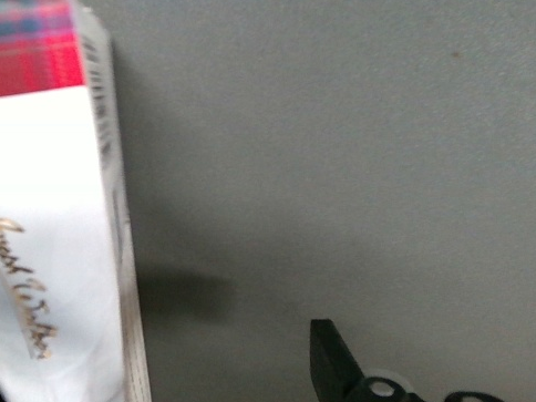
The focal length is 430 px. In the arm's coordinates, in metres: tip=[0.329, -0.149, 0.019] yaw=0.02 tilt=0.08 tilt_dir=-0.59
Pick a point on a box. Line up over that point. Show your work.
Box: at (22, 246)
Spot straight below the gripper: (181, 303)
Error right in the picture ~ -0.030 m
Error up in the picture ~ 0.057 m
Picture right, in the arm's axes = (cos(yaw), sin(yaw)) = (cos(0.02), sin(0.02)) = (1.000, 0.020)
Picture up, in the arm's axes = (-sin(yaw), cos(yaw)) = (-0.020, 1.000)
Move = error right * picture right + error up * picture up = -0.030 * (1.000, 0.020) + 0.057 * (-0.020, 1.000) = (-0.031, 0.056) m
Target = tip + move = (0.329, -0.149) + (-0.031, 0.056) = (0.298, -0.093) m
Length of the move = sqrt((-0.031)**2 + 0.056**2) = 0.064 m
Lined up before the move (within 0.02 m)? 0.064 >= 0.02, so no
